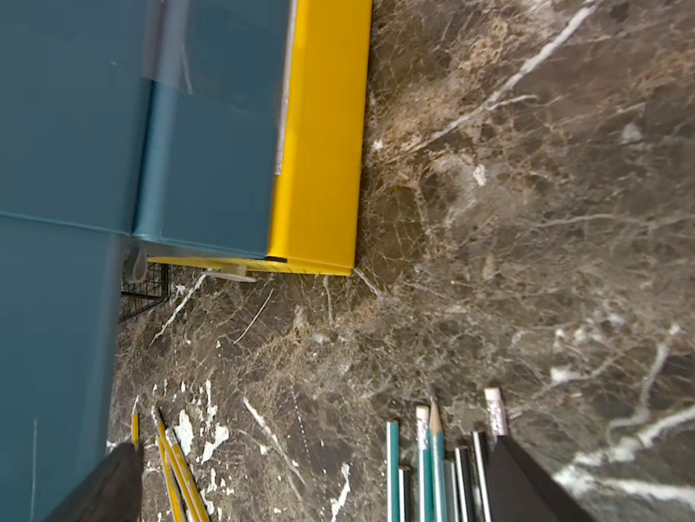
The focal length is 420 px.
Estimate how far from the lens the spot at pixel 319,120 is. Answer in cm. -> 25.2cm
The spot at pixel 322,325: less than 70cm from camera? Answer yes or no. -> yes
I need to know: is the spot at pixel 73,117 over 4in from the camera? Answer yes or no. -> yes
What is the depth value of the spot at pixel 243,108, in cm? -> 21.0cm
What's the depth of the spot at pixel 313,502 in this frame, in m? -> 0.296m
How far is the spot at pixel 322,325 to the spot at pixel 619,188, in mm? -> 190mm
